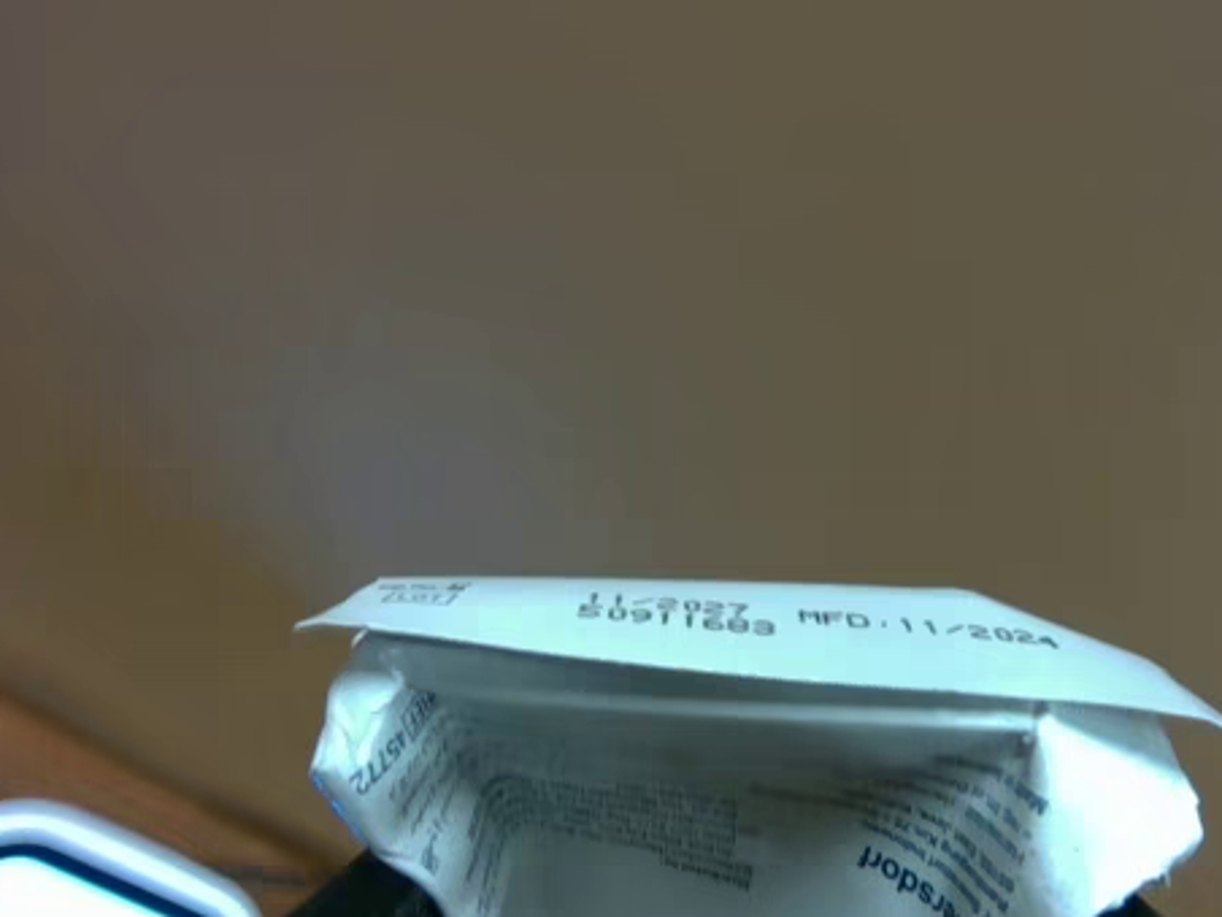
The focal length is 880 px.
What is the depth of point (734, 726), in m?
0.071
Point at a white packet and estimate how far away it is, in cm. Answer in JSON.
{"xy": [688, 774], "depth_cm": 7.6}
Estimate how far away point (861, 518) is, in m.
0.227
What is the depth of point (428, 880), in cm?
6.9
